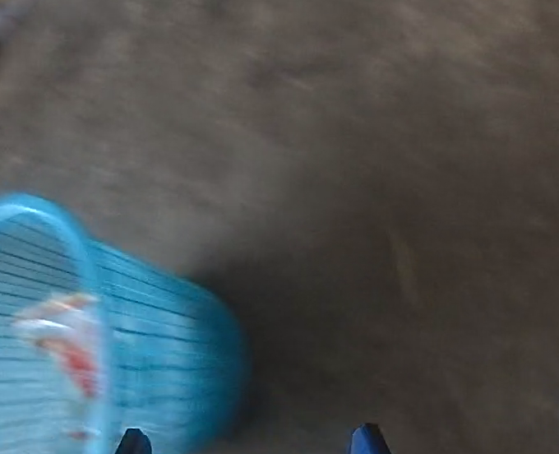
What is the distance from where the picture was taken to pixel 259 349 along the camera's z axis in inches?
18.59

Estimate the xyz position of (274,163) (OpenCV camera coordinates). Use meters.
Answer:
(-0.005, -0.065, 0.511)

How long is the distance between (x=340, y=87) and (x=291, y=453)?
358mm

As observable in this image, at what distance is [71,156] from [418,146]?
465mm

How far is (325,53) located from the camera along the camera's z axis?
0.509 m

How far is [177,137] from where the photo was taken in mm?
577

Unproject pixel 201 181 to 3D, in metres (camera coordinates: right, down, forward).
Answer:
(-0.083, -0.051, 0.545)

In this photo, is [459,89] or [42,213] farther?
[459,89]

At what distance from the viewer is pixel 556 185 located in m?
0.388

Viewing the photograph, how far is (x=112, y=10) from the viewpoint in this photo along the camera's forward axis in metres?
0.703

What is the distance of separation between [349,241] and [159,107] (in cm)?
30.1

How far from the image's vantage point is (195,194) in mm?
545

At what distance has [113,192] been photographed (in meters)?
0.605

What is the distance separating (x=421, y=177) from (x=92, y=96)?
0.473 meters

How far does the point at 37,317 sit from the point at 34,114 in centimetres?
44.0

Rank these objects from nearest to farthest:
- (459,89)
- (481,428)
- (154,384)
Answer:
1. (154,384)
2. (481,428)
3. (459,89)

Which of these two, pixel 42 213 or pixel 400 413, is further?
pixel 400 413

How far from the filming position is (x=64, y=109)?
2.291 ft

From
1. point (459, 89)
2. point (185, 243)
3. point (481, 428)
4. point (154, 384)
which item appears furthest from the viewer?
point (185, 243)

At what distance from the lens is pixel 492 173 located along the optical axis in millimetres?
413

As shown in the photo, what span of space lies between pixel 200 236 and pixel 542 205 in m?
0.337

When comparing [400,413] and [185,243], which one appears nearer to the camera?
[400,413]

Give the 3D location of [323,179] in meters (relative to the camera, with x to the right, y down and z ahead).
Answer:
(0.042, -0.046, 0.482)
